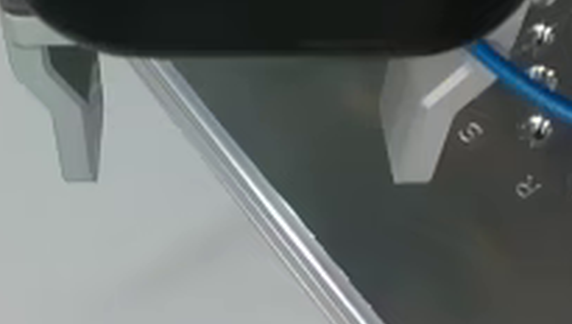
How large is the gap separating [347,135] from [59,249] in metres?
0.109

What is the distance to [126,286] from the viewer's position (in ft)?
0.886

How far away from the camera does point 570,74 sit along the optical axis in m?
0.232

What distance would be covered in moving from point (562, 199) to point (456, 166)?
0.084 ft

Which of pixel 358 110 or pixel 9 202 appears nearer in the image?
pixel 358 110

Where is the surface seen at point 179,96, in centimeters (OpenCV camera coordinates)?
(-3.1, -1.9, 24.7)

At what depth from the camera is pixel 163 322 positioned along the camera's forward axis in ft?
0.866

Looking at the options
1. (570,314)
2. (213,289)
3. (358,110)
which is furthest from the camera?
(213,289)

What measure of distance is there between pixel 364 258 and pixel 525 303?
38 millimetres

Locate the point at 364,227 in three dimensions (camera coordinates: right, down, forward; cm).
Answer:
(2.0, 1.7, 22.0)

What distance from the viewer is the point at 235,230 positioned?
27.5 centimetres

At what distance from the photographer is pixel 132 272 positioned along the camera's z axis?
0.272m

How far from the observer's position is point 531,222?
216mm

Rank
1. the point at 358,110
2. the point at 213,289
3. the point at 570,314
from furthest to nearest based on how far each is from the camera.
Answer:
the point at 213,289 > the point at 358,110 > the point at 570,314

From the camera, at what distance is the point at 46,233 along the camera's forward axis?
28.1cm

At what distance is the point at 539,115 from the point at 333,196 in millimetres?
57

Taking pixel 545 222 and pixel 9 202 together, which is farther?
pixel 9 202

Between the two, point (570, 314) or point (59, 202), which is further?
point (59, 202)

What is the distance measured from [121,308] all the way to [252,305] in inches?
1.65

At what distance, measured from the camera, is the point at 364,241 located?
0.218 metres

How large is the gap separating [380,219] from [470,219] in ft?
0.070

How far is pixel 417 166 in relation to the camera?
168 millimetres

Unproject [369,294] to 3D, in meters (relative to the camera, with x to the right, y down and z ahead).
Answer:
(0.020, 0.032, 0.212)
